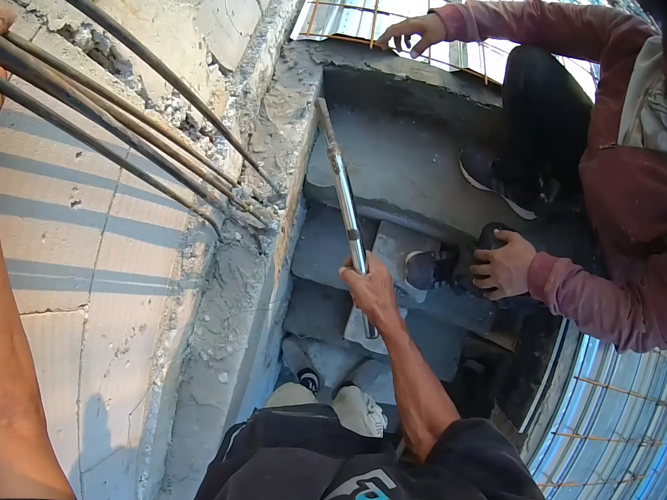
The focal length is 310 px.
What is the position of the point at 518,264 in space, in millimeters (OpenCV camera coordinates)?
(301, 14, 432)

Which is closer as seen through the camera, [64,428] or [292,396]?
[64,428]

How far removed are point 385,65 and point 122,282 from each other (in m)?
0.74

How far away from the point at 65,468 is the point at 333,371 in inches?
43.68

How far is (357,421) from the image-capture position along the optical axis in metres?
0.64

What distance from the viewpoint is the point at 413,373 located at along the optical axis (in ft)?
1.37

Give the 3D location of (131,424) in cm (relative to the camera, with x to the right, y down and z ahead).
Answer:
(-38.3, 34.1, 43.4)

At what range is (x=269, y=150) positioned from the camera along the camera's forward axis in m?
0.67

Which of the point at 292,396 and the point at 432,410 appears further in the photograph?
the point at 292,396

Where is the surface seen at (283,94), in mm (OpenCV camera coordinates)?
(-105, -383, 680)

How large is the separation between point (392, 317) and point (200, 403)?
19.45 inches

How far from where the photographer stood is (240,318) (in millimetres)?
638

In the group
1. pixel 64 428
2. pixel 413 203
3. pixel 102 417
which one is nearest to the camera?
pixel 64 428

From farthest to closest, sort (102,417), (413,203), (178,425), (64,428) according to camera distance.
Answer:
(413,203) > (178,425) > (102,417) > (64,428)

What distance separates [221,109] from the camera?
21.12 inches

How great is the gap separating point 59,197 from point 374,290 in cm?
45.2

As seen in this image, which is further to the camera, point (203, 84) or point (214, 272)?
point (214, 272)

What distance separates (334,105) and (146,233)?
0.65 metres

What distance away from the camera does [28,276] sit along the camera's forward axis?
0.648 ft

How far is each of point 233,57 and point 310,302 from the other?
84.9cm

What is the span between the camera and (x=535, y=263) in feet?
1.35

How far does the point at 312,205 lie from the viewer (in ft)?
3.22

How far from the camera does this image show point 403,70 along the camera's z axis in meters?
0.67
